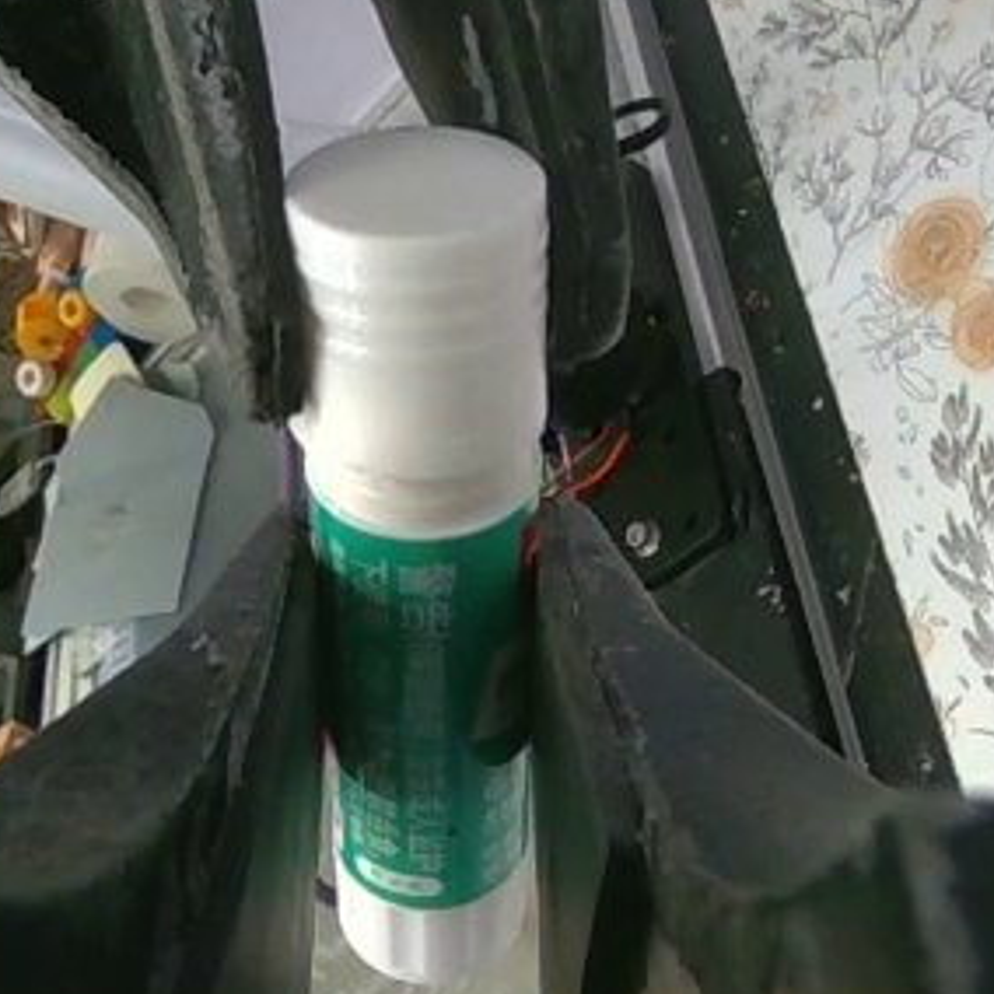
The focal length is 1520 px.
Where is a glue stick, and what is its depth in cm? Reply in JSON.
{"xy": [418, 201], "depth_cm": 11.2}
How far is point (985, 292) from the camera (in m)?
0.498
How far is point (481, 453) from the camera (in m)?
0.116
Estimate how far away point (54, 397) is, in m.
1.091
